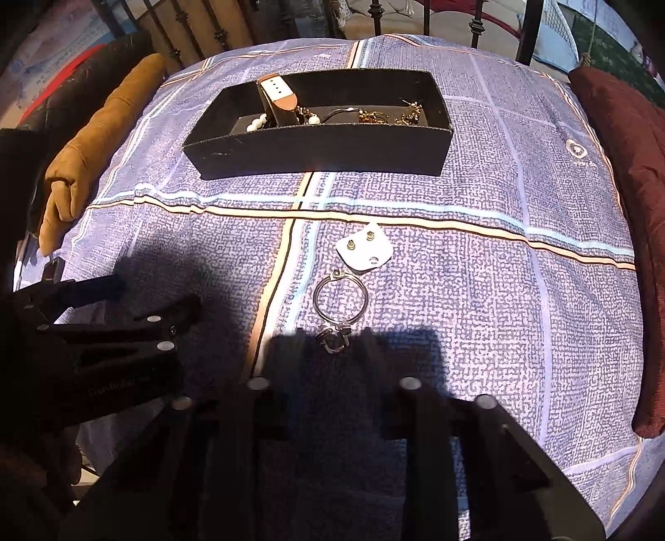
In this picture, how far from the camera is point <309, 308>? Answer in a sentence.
Point <309, 308> is at a depth of 0.136 m.
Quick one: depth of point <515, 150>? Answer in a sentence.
Point <515, 150> lies at roughly 0.161 m from the camera.
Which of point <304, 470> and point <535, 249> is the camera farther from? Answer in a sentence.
Comparing point <535, 249> and point <304, 470>, the more distant object is point <535, 249>.
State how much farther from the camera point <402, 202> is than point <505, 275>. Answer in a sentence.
Behind point <505, 275>, at a greater camera distance, sits point <402, 202>, by 0.033 m.
